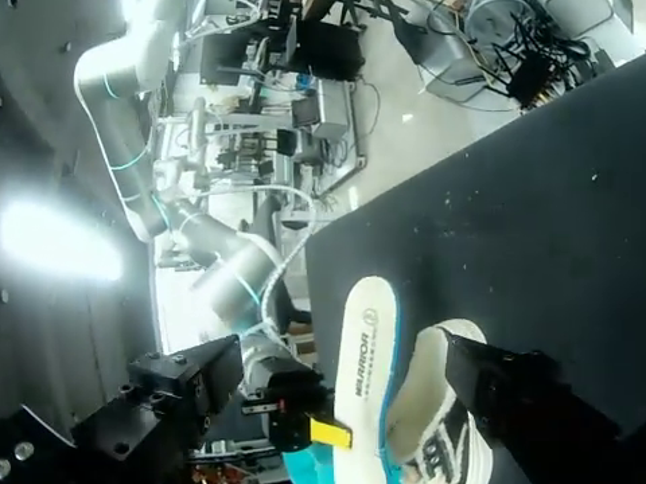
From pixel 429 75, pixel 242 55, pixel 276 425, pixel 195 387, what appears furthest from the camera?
pixel 242 55

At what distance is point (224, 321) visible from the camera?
1.263 feet

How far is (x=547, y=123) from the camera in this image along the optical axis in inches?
6.77

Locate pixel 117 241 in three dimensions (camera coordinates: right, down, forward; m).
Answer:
(-3.295, -0.019, 3.669)

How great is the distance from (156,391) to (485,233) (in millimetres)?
289

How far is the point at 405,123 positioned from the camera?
56.86 inches

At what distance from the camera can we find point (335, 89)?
1944mm

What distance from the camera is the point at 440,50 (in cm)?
76.1

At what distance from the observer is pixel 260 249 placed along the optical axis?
43.7cm

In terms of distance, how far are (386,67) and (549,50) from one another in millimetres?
1205

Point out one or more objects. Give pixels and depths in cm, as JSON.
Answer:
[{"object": "insole", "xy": [361, 422], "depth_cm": 18.8}]

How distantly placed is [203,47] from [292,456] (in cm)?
245.0

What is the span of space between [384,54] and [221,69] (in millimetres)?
1250

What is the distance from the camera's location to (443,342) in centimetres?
24.9

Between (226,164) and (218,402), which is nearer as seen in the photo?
(218,402)

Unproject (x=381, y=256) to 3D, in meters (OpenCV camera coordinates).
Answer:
(0.092, 0.022, 0.440)

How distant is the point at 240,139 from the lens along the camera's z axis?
3439mm

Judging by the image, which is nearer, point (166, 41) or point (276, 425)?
point (276, 425)
